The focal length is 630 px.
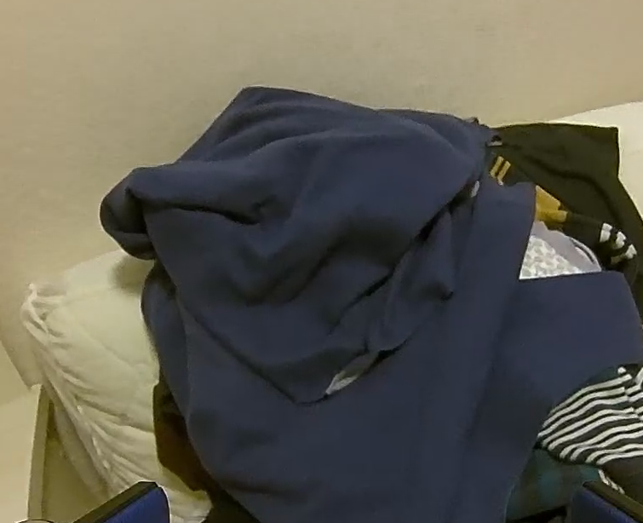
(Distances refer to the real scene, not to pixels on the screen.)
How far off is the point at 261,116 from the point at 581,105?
453mm

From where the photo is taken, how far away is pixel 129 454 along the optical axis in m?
0.585

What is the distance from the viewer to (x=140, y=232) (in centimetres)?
49.9

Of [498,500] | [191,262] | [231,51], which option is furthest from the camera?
[231,51]

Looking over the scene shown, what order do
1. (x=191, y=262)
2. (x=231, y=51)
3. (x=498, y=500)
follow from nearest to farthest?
(x=498, y=500) < (x=191, y=262) < (x=231, y=51)

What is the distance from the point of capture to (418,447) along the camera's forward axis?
0.361 m

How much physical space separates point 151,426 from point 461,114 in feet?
1.594

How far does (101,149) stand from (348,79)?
0.275 meters

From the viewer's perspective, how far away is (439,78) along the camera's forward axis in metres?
0.701

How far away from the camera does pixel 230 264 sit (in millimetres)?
443

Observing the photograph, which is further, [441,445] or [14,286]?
[14,286]

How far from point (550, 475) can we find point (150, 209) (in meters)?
0.338

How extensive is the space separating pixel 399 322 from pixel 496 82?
0.424 m

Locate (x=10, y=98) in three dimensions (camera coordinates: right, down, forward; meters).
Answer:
(-0.324, -0.176, 0.589)

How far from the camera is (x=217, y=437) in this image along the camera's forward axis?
40.2 centimetres

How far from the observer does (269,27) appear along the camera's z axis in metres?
0.637

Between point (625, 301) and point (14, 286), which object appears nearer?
point (625, 301)

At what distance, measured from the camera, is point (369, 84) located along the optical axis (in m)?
0.685

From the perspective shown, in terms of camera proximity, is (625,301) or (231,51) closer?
(625,301)

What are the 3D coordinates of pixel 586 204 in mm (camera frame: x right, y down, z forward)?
(256, -60, 578)

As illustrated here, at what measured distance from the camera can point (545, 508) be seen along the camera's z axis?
318 millimetres

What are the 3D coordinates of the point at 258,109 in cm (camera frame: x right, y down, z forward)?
(-5.5, -13.2, 53.7)

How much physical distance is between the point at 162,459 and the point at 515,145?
46.3 cm
